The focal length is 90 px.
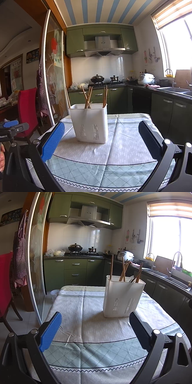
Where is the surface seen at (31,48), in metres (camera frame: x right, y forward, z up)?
(-2.103, 2.109, 1.529)

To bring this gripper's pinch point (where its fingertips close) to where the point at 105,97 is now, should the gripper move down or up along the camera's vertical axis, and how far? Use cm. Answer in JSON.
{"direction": "up", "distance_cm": 3.5}

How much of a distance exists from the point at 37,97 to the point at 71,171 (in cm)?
142.3

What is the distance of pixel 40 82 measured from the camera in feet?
3.74

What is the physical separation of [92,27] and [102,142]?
2339mm

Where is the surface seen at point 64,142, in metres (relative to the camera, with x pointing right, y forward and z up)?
(-0.145, 0.357, -0.211)

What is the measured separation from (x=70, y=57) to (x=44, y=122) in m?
1.82

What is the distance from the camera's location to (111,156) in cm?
25.7

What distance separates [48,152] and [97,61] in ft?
8.04

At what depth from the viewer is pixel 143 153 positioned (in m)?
0.24

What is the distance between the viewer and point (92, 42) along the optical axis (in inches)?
85.81

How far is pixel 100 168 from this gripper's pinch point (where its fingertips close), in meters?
0.20

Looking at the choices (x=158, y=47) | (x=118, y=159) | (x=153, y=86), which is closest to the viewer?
(x=118, y=159)

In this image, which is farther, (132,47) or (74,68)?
(74,68)

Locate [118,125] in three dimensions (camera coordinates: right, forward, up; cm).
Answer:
(12.2, 46.5, -15.8)

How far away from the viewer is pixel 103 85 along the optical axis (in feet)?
6.46

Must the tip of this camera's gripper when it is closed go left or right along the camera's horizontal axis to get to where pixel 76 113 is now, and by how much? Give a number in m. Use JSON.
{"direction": "left", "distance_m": 0.080}

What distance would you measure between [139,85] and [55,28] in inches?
74.46

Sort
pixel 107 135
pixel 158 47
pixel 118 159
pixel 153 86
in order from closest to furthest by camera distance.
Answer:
pixel 118 159
pixel 107 135
pixel 153 86
pixel 158 47

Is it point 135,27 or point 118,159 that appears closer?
point 118,159

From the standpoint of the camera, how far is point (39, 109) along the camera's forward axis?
4.236 feet

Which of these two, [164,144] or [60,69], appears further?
[60,69]

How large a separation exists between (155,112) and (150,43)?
4.898ft

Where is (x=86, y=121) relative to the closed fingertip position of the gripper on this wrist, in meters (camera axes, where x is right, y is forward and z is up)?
(-0.041, 0.197, -0.056)

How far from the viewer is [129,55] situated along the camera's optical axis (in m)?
2.32

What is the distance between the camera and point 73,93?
73.85 inches

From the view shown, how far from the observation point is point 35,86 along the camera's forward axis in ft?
7.76
